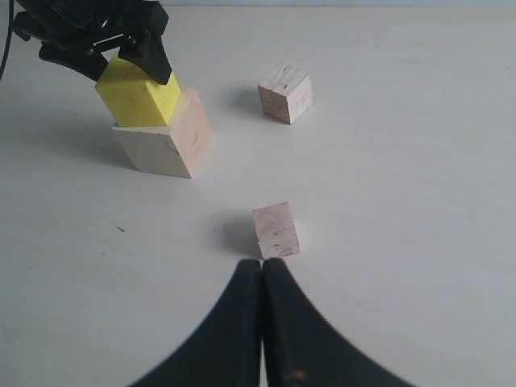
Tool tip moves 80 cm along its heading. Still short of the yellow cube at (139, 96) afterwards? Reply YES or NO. NO
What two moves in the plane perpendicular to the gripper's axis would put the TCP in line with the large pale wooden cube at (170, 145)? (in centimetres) 9.6 to the left, then 5.0 down
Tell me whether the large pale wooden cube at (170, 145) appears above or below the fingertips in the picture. above
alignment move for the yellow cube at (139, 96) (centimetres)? 12.1 to the left, then 0.8 up
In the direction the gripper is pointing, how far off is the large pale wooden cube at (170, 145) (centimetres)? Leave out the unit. 34.0
